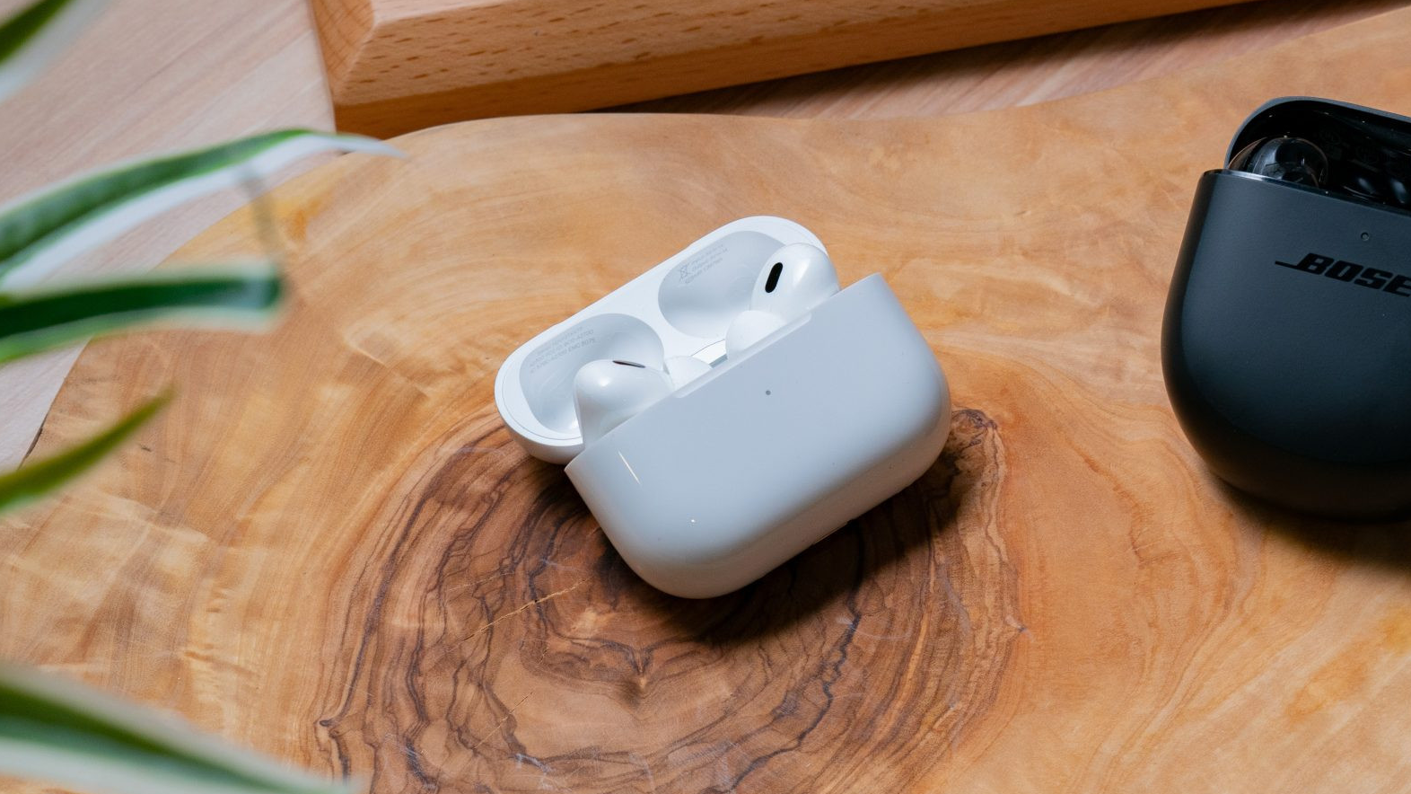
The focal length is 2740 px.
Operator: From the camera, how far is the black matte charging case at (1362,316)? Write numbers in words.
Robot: Forty-two centimetres
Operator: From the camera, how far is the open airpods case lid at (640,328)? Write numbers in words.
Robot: Forty-three centimetres
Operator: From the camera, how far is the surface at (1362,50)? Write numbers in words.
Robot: Forty-eight centimetres
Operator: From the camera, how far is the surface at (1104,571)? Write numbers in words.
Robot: Forty-three centimetres
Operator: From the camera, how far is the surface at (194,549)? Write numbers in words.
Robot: Forty-two centimetres
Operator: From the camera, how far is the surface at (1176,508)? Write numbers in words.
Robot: Forty-four centimetres
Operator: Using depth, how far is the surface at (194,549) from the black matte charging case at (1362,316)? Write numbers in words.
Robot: Eighteen centimetres
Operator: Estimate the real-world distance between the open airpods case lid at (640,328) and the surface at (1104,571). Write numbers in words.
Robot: Eight centimetres
